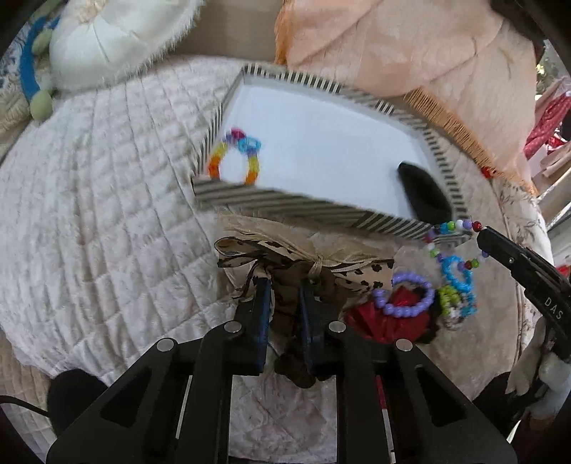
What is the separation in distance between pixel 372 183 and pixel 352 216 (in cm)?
8.3

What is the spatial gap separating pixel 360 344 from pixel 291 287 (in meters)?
0.063

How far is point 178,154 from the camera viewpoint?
203mm

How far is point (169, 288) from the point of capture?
145 mm

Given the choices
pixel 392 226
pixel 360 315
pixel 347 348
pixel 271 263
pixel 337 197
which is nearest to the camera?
pixel 347 348

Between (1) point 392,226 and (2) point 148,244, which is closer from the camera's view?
(2) point 148,244

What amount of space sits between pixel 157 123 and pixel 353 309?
292 millimetres

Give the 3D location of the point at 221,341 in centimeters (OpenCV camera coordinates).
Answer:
(-2.2, 3.8, 7.0)

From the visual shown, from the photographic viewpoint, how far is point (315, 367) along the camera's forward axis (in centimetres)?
6.4

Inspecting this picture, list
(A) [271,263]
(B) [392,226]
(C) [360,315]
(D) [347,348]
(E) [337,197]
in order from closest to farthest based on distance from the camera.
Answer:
(D) [347,348] → (A) [271,263] → (C) [360,315] → (B) [392,226] → (E) [337,197]

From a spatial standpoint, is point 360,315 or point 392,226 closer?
point 360,315

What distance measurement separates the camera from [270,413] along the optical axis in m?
0.123

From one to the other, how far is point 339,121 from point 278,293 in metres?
0.259

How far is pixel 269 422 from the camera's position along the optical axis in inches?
4.72

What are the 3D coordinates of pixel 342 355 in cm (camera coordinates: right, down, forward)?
(2.0, 4.1, 6.4)

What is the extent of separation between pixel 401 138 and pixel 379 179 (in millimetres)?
141

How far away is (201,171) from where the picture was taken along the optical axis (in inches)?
6.70

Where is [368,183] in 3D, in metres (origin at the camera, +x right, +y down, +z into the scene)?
(0.100, -0.059, 0.237)

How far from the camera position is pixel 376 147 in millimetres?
273

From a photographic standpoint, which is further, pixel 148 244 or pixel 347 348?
pixel 148 244

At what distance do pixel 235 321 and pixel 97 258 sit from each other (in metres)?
0.150

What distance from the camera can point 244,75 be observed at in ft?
0.845

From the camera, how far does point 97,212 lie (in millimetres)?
153
